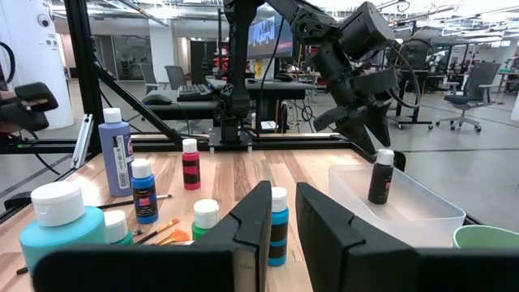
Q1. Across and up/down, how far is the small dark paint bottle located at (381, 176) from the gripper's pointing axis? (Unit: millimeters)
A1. Right by 210 mm, down by 160 mm

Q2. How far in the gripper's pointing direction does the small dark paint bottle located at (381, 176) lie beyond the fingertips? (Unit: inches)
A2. 13.0 in

